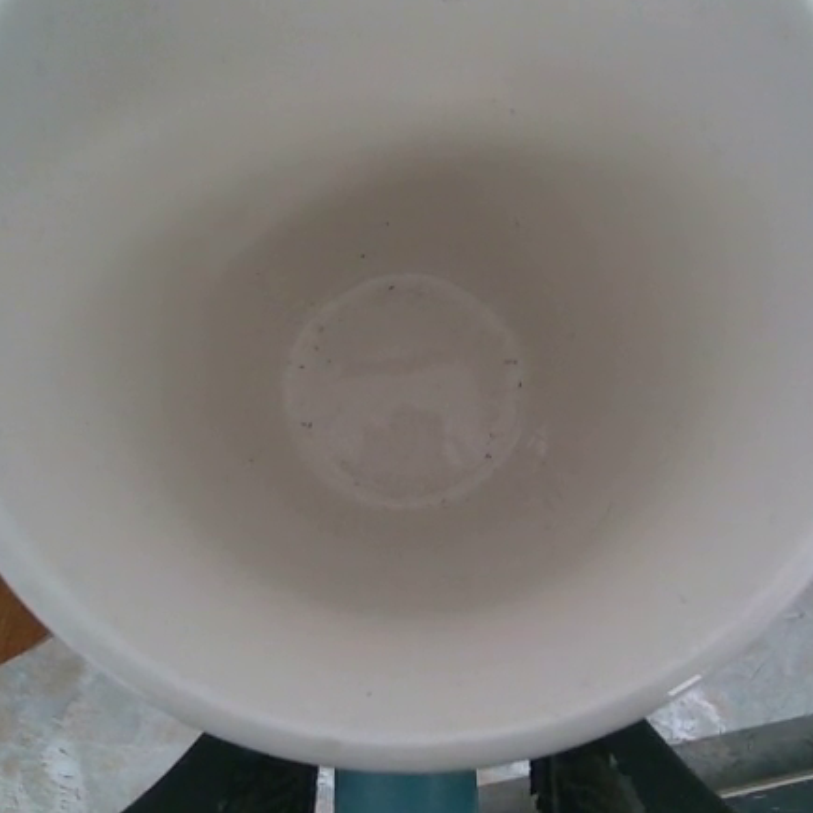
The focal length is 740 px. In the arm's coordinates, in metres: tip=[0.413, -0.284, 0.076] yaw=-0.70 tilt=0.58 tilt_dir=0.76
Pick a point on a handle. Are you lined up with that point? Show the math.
Handle: at (402, 791)
Where the gripper would land: (426, 672)
Error right in the image ≈ -0.004 m
Error up in the image ≈ -0.007 m
Image right, in the arm's axes = (cos(yaw), sin(yaw)) = (cos(-0.70), sin(-0.70)) = (0.765, -0.644)
Image up, in the arm's axes = (-sin(yaw), cos(yaw)) = (0.644, 0.765)
Move = error right × image right + error up × image up = -0.004 × (0.765, -0.644) + (-0.007) × (0.644, 0.765) = (-0.008, -0.003) m
Target = tip + move = (0.413, -0.284) + (-0.008, -0.003) = (0.405, -0.287) m
Length of the move = √((-0.008)² + (-0.003)²) = 0.009 m
Lined up (within 0.02 m)? 0.009 < 0.02, so yes
